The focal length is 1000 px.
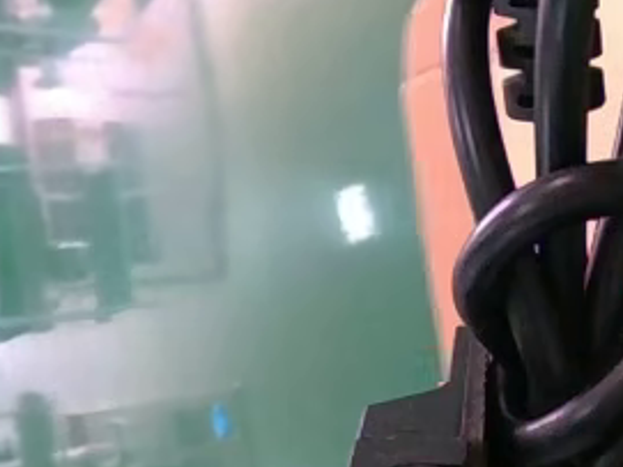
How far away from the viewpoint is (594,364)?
5.39 inches

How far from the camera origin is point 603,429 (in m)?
0.132

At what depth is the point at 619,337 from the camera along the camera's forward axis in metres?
0.137

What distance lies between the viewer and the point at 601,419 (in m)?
0.131

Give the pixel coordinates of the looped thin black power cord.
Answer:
[578,371]

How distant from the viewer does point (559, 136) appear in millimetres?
131

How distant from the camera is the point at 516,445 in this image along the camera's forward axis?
136 millimetres

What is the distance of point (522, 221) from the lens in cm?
12.7
